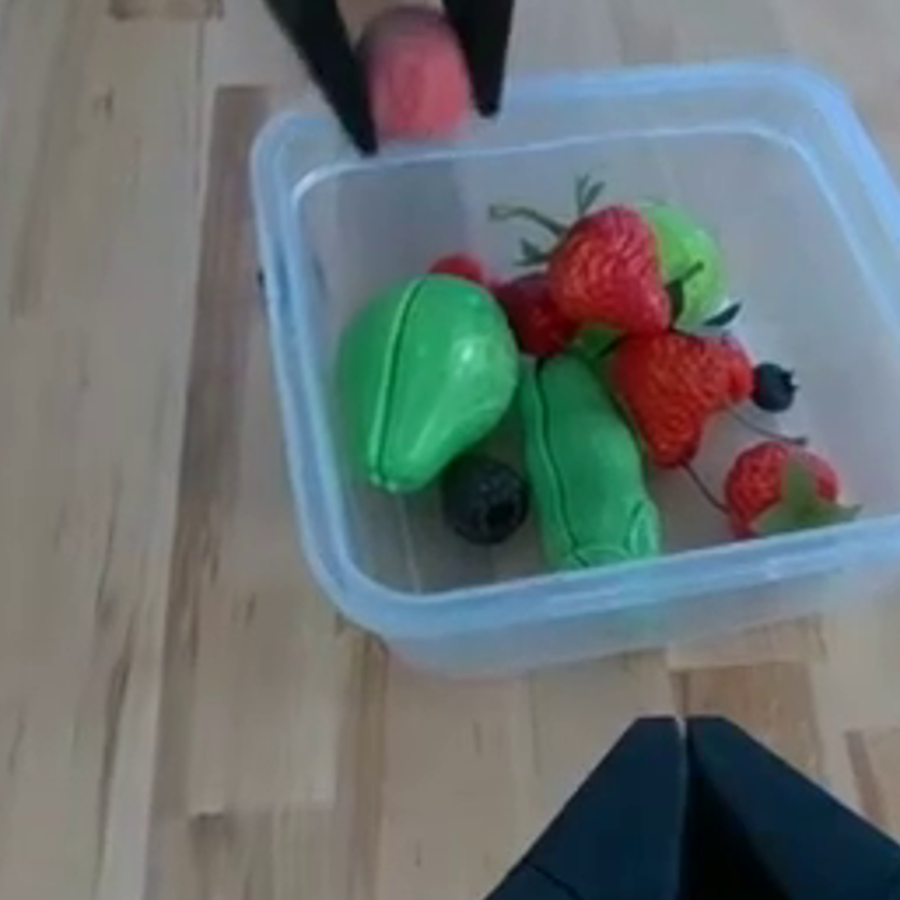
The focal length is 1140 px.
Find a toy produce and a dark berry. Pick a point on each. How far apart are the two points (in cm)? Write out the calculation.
Toy produce: pixel (428, 351), depth ≈ 30.3 cm
Dark berry: pixel (481, 485), depth ≈ 31.6 cm
Gap across the image ≈ 3.7 cm
Depth gap = 31.6 − 30.3 = 1.3 cm
Total distance = √(gap across the image² + depth gap²) = √(3.7² + 1.3²) = 3.9 cm
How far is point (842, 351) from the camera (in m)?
0.337
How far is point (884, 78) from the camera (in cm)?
45.3
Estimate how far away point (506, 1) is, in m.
0.247
